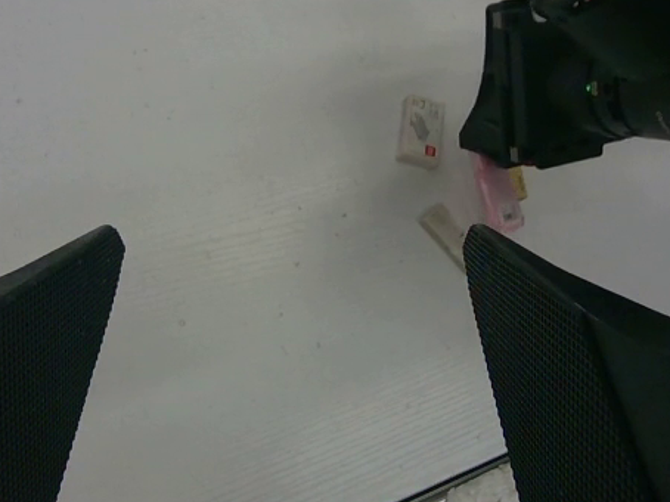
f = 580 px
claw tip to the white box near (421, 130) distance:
12 inches
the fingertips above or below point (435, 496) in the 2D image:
above
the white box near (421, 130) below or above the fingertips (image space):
above
